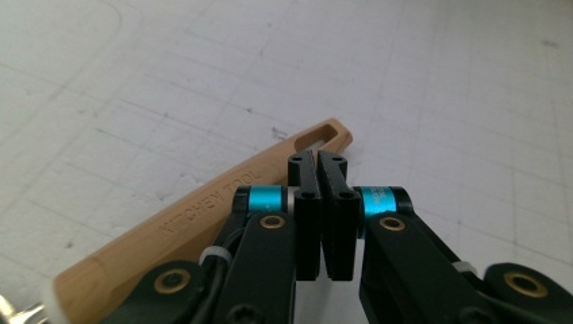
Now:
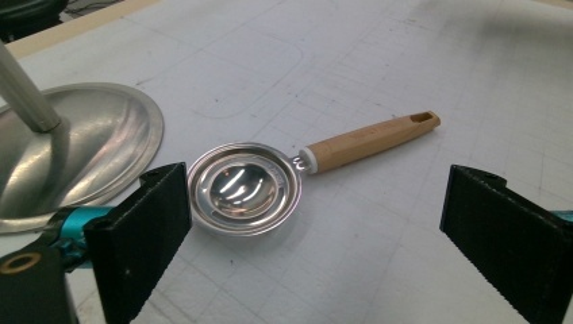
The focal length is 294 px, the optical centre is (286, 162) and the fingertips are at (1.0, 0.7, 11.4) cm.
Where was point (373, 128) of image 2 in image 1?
[215, 192]
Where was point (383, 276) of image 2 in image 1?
out of view
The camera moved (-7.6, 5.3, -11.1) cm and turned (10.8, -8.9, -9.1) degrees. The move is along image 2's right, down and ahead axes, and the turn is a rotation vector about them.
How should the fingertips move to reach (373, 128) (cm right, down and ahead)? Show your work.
In image 1: (215, 192)
Lens distortion: small
Corrected for the turn = (215, 192) rotated by (-10.8, 8.9, 9.1) degrees = (252, 240)
Shift in x = 252 - 373 = -121 px
Pixels from centre = 252 - 286 = -34 px
Depth = (focal length · move right - pixels from centre · move ahead) / shift = (294 · (-7.6) - (-34) · (-11.1)) / (-121) = (-2234.4 - 377.4) / (-121) = -2611.8 / (-121) = 21.6 cm
Right of the camera = (x - centre x) · depth / focal length = (373 - 286) · 21.6 / 294 = 6.4 cm
Down from the camera = (y - centre y) · depth / focal length = (128 - 162) · 21.6 / 294 = -2.5 cm
From the fingertips = (right, down, depth) - fingertips = (6.4, -2.5, 21.6) - (1.0, 0.7, 11.4) = (5.4, -3.2, 10.2) cm
Would closing now pinch that exact spot? no
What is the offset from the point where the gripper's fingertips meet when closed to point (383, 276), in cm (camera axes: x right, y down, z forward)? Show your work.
In image 1: out of view, so can't triangulate
Estimated depth ≈ 16.4 cm
Right of the camera = (x - centre x) · depth / focal length = (383 - 286) · 16.4 / 294 = 5.4 cm
Down from the camera = (y - centre y) · depth / focal length = (276 - 162) · 16.4 / 294 = 6.4 cm
From the fingertips = (right, down, depth) - fingertips = (5.4, 6.4, 16.4) - (1.0, 0.7, 11.4) = (4.4, 5.7, 5.0) cm
Would closing now pinch that exact spot? no
